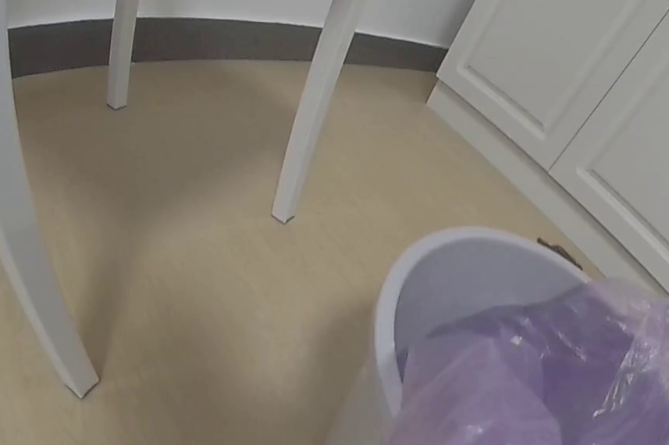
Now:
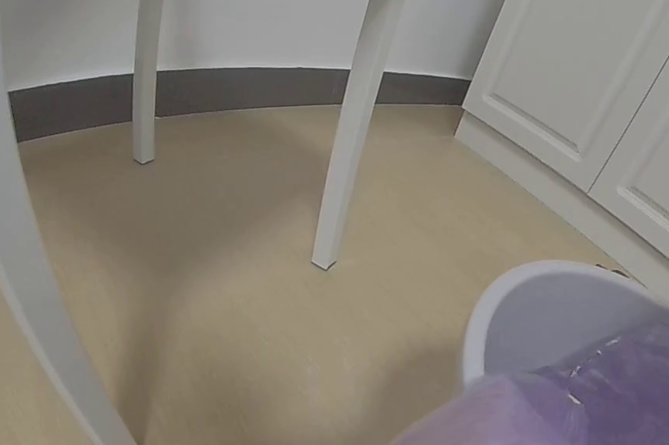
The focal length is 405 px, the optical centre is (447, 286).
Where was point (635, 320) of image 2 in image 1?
[556, 288]
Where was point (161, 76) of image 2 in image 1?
[140, 23]
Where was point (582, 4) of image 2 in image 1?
out of view
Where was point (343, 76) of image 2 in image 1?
[315, 37]
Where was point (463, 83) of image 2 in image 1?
[440, 52]
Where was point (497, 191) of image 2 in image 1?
[461, 161]
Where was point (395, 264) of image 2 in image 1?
[351, 223]
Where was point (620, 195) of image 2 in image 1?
[579, 176]
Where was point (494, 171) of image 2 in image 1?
[460, 142]
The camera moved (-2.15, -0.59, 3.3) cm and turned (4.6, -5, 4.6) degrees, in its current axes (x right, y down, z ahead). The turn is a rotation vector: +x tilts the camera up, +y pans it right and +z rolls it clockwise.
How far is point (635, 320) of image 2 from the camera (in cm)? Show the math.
Same point in image 1: (556, 288)
Lens distortion: too large to triangulate
Estimated depth: about 28.8 cm
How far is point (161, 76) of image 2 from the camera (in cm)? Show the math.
Same point in image 1: (140, 23)
Lens distortion: too large to triangulate
Estimated depth: about 60.3 cm
